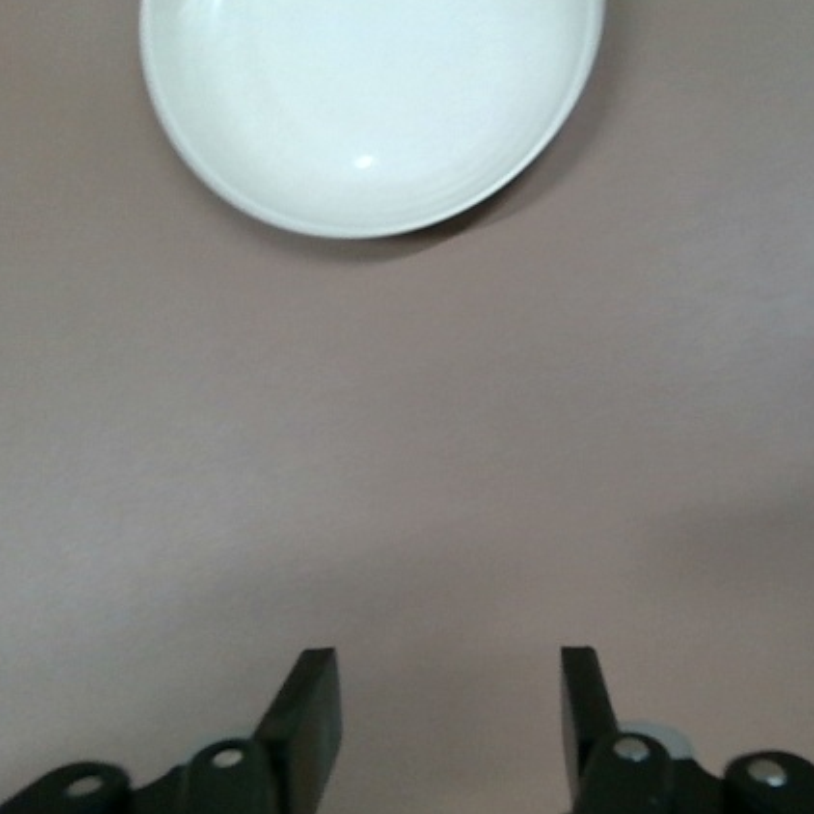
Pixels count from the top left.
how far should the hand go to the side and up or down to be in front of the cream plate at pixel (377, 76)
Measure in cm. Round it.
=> left: 4 and up: 19
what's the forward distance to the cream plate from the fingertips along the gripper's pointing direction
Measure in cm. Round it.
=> 20
